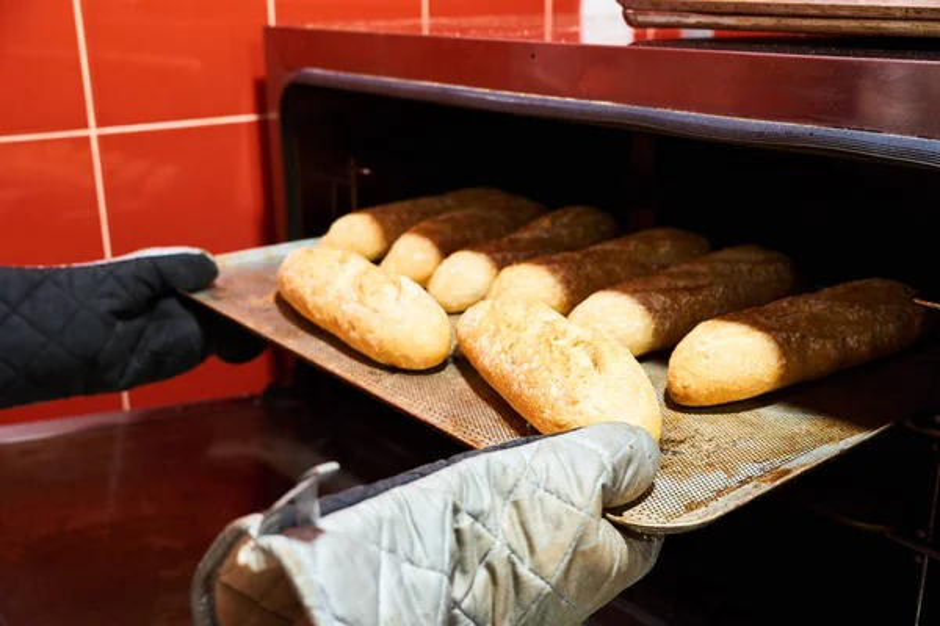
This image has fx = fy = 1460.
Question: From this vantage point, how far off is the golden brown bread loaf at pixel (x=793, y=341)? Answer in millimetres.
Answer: 989

